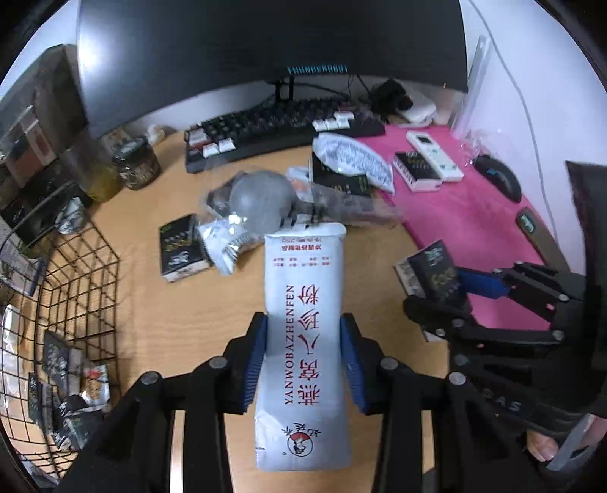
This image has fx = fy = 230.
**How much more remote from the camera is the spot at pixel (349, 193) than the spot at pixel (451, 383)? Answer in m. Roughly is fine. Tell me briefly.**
By about 0.16 m.

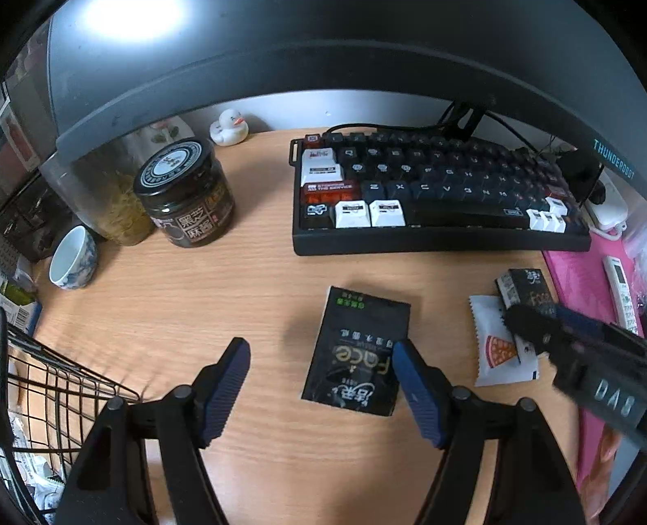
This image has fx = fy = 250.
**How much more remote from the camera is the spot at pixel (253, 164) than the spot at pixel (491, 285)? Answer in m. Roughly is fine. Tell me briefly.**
By about 0.07 m.

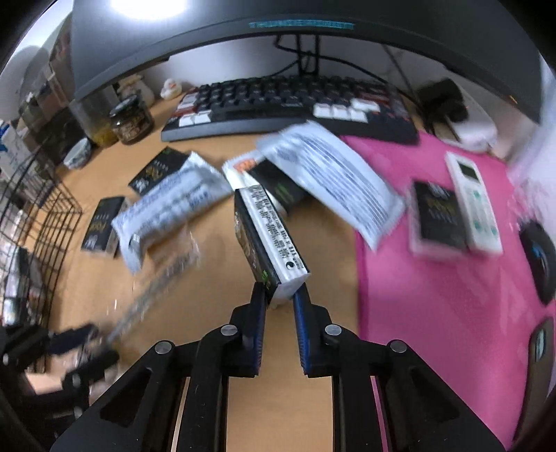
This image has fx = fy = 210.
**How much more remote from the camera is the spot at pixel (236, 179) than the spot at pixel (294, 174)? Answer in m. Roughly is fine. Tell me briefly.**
By about 0.05 m.

